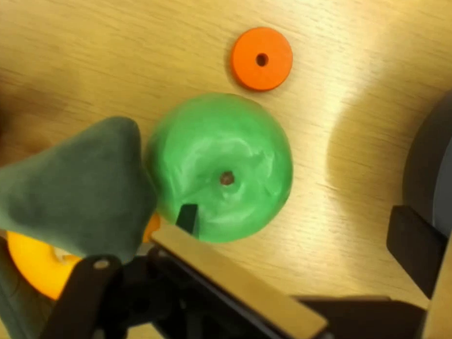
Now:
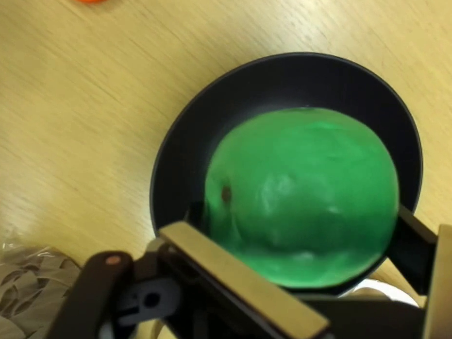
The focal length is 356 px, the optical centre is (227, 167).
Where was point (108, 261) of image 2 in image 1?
on the gripper
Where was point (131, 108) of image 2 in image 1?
[333, 172]
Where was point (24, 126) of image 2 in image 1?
hidden
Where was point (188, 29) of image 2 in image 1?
[365, 73]
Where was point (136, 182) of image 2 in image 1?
[359, 244]
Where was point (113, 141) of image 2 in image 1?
[326, 211]
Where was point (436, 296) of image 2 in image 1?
on the gripper
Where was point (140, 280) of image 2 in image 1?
on the gripper
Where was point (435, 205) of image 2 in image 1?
out of view
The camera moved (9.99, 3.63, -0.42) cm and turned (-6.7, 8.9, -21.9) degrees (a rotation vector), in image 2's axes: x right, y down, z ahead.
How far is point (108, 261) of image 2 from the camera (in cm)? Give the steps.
Match in image 1: it moves with the camera, so can't triangulate
Estimated depth ≈ 10.5 cm
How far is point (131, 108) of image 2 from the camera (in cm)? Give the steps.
Match in image 1: (333, 172)
Lens distortion: small
Without the rotation = (333, 172) rotated by (6.7, -8.9, 21.9) degrees = (275, 159)
Parallax in x = 275 - 131 = 144 px
Pixels from centre = 275 - 227 = 48 px
Depth = (focal length · move right - pixels from centre · move ahead) / parallax = (356 · 9.99 - 48 · (-0.42)) / 144 = (3556.44 - (-20.16)) / 144 = 3576.6 / 144 = 24.8 cm
